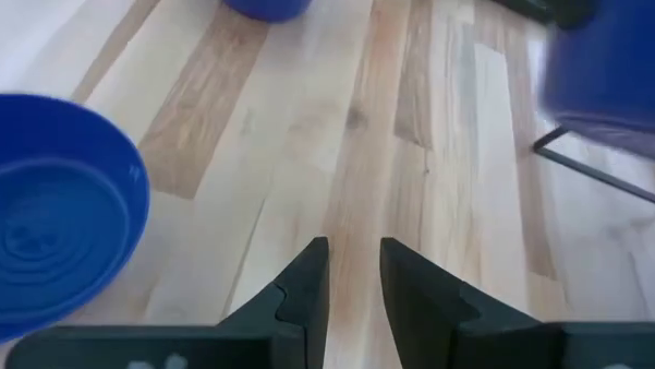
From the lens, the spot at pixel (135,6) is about 0.274 metres away.
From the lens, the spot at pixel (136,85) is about 0.244 metres away.
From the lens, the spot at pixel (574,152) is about 0.380 metres away.
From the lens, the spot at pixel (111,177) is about 0.202 metres away.
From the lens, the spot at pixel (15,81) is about 0.217 metres away.
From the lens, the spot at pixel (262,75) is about 0.285 metres away.
